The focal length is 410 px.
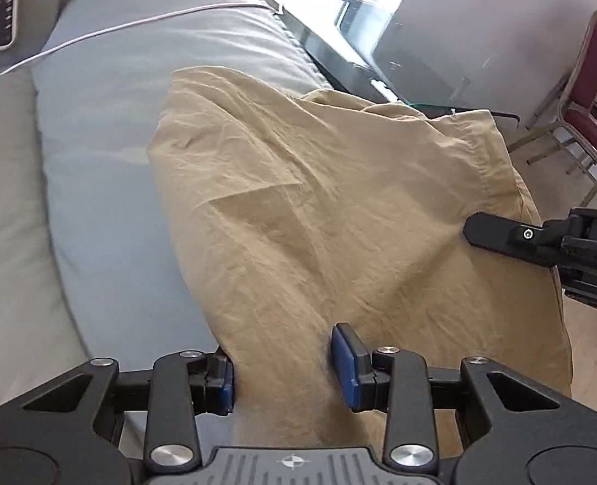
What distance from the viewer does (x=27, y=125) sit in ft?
1.223

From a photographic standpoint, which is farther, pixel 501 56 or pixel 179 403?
pixel 501 56

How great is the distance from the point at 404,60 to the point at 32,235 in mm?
795

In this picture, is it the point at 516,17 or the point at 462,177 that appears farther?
the point at 516,17

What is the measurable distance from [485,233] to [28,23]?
56.8 cm

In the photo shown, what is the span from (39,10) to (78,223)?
34.6 centimetres

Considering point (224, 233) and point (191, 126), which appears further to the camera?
point (191, 126)

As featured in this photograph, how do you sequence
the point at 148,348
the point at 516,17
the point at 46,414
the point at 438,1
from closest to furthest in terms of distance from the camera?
1. the point at 46,414
2. the point at 148,348
3. the point at 438,1
4. the point at 516,17

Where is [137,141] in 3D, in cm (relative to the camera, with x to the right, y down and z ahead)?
(-14.0, -8.8, 33.0)

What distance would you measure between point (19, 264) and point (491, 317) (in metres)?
0.340

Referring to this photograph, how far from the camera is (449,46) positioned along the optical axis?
3.984ft

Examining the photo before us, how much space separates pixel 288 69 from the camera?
42.1cm

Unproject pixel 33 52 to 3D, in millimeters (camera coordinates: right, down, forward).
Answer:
(-353, -253, 417)

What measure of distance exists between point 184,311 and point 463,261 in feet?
0.584

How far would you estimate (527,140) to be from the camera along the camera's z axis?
2.115 meters

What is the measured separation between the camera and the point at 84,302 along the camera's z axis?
275 millimetres

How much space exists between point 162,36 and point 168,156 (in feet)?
1.101

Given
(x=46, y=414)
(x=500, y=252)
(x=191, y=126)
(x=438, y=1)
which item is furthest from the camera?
(x=438, y=1)

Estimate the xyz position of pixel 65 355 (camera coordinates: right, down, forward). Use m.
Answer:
(-0.166, 0.081, 0.250)

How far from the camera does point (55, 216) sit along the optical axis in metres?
0.319

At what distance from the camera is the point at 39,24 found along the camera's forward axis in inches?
16.04

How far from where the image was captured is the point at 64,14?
0.444m

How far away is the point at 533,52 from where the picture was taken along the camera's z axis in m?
1.529
